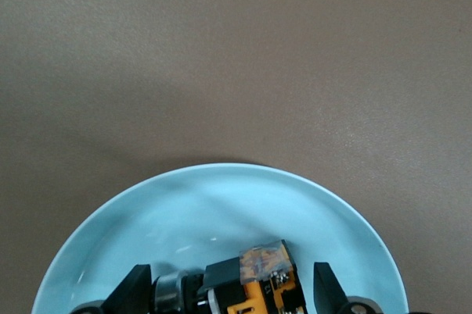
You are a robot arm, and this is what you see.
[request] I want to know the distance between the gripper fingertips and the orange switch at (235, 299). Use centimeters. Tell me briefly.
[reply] My estimate: 3.5 centimeters.
